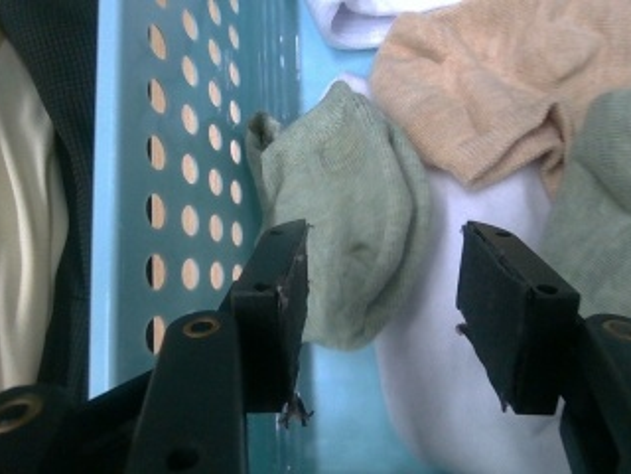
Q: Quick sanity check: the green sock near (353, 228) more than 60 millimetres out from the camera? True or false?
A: true
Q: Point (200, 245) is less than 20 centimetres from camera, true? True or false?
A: true
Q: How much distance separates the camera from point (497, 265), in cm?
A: 8.0
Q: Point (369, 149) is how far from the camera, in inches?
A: 4.4
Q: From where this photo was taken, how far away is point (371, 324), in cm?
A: 11.3
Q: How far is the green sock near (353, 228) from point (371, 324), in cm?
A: 2.6
